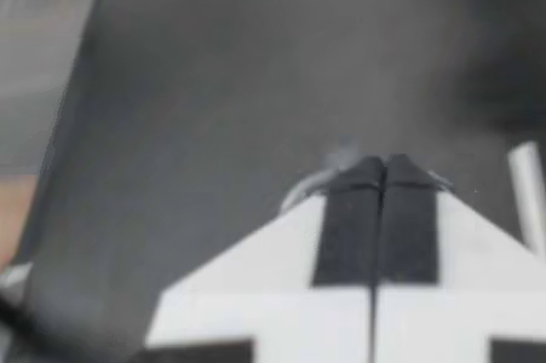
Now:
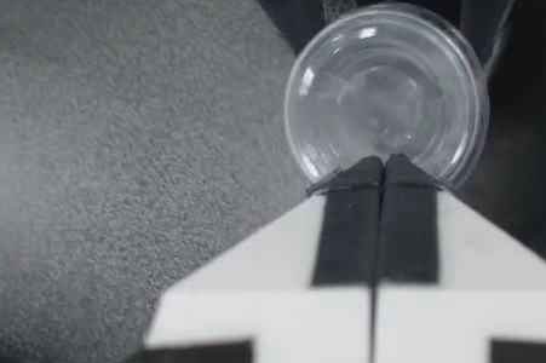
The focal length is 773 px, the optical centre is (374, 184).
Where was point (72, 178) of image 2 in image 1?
[161, 250]
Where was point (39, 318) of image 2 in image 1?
[135, 314]
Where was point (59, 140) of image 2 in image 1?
[157, 233]
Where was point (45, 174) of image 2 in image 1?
[147, 248]
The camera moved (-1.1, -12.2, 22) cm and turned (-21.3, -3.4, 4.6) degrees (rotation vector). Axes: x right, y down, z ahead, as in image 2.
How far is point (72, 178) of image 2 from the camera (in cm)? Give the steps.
Same point in image 1: (161, 250)
Lens distortion: small
With the camera's turn undone = (161, 250) rotated by (21.3, 3.4, -4.6) degrees = (198, -27)
Shift in y = -27 − 178 = -205 px
Pixels from centre = -27 − 184 = -211 px
Depth = (focal length × move down − pixels from centre × move ahead) ÷ shift = (773 × (-12.2) − (-211) × 22) ÷ (-205) = (-9430.6 − (-4642)) ÷ (-205) = -4788.6 ÷ (-205) = 23.4 cm
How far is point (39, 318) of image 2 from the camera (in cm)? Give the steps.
Same point in image 1: (135, 314)
Lens distortion: small
With the camera's turn undone = (135, 314) rotated by (21.3, 3.4, -4.6) degrees = (184, 41)
Shift in y = 41 − 318 = -277 px
Pixels from centre = 41 − 184 = -143 px
Depth = (focal length × move down − pixels from centre × move ahead) ÷ shift = (773 × (-12.2) − (-143) × 22) ÷ (-277) = (-9430.6 − (-3146)) ÷ (-277) = -6284.6 ÷ (-277) = 22.7 cm
